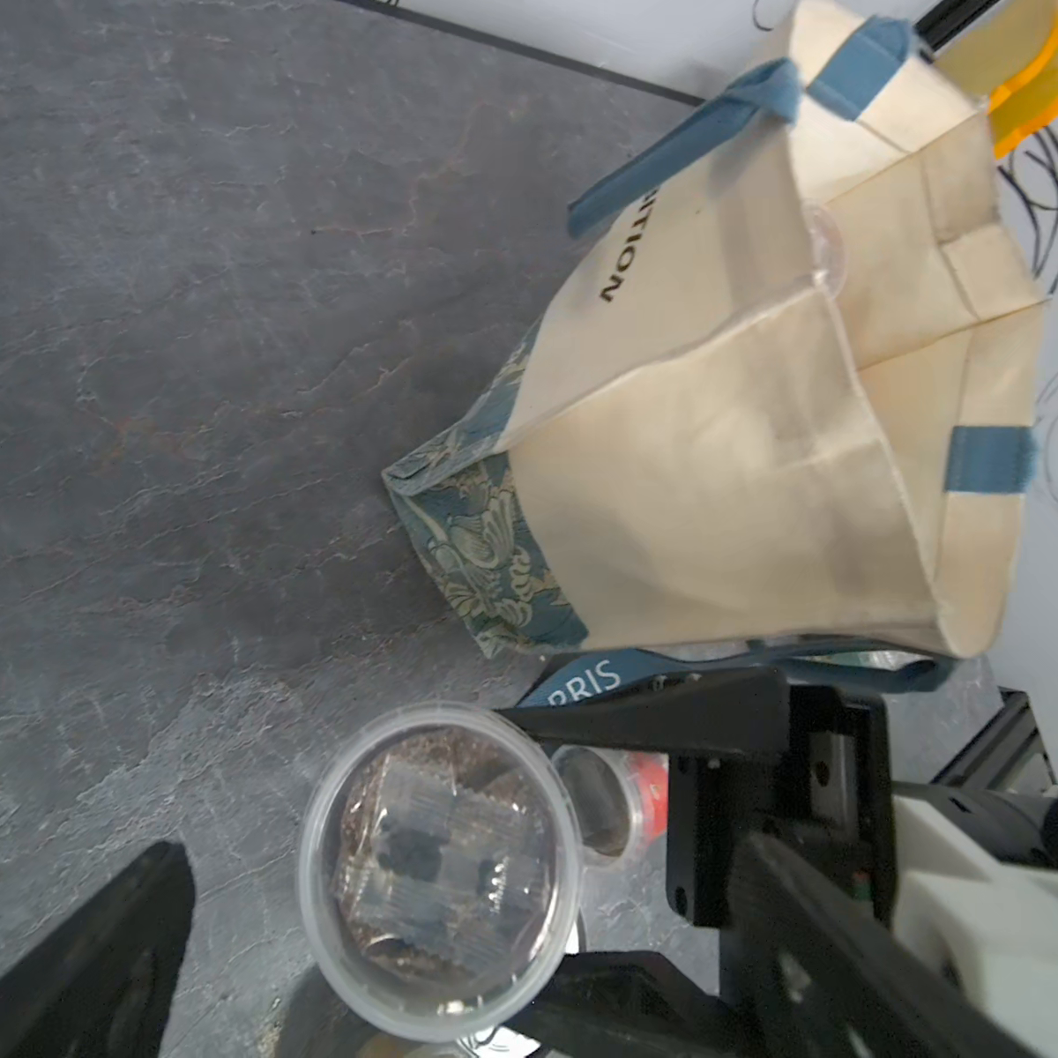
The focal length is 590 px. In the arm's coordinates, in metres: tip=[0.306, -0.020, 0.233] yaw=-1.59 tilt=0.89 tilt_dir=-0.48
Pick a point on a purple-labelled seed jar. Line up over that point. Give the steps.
Purple-labelled seed jar: pixel (438, 872)
Going straight down, the gripper lands at: (349, 825)
Error right in the image: about 0.020 m
Error up in the image: about -0.011 m
Image right, in the arm's axes = (cos(yaw), sin(yaw)) = (cos(-1.59), sin(-1.59)) = (-0.019, -1.000)
Image up, in the arm's axes = (-sin(yaw), cos(yaw)) = (1.000, -0.019)
Move = error right * image right + error up * image up = 0.020 * (-0.019, -1.000) + (-0.011) * (1.000, -0.019) = (-0.011, -0.020) m
New position = tip + move = (0.306, -0.020) + (-0.011, -0.020) = (0.295, -0.040) m
Length of the move = sqrt((-0.011)^2 + (-0.020)^2) = 0.023 m
Lined up to begin with (within 0.02 m)? 0.023 >= 0.02, so no
